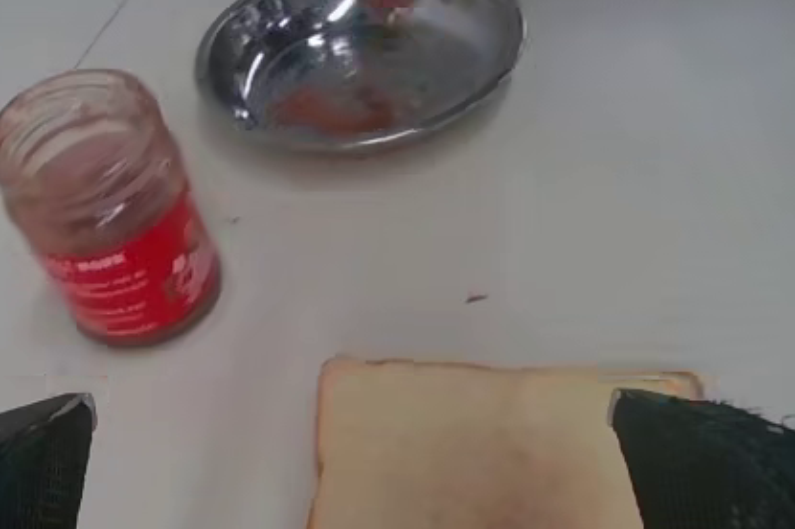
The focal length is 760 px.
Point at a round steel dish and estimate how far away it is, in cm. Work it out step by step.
Location: (301, 68)
Opposite edges: (197, 61), (519, 48)
Size in the image = sqrt((519 - 197)**2 + (61 - 48)**2) = 322 px
Actual size ~ 13.5 cm
Distance = focal length * actual size / size in the image = 760 * 13.5 / 322 = 31.9 cm
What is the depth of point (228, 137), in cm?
32.7
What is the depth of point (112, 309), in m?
0.243
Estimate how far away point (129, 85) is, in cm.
22.6
